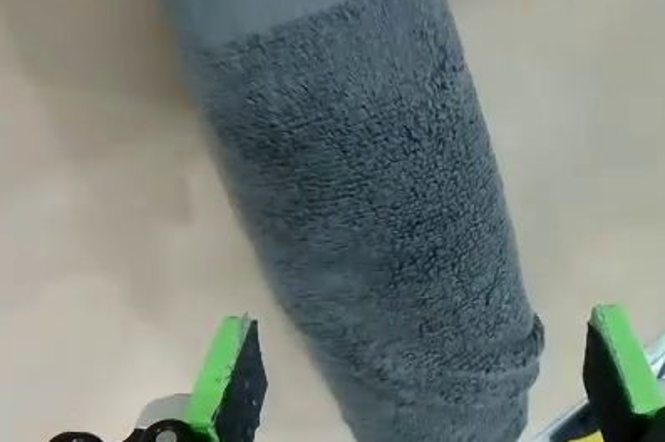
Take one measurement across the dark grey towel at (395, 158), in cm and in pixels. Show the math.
Actual span: about 7.3 cm
Edges: (246, 218), (482, 124)
Span in the image = sqrt((482 - 246)^2 + (218 - 124)^2) = 254 px
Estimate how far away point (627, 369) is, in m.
0.11
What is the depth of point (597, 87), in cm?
29.0
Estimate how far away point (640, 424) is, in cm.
9.9
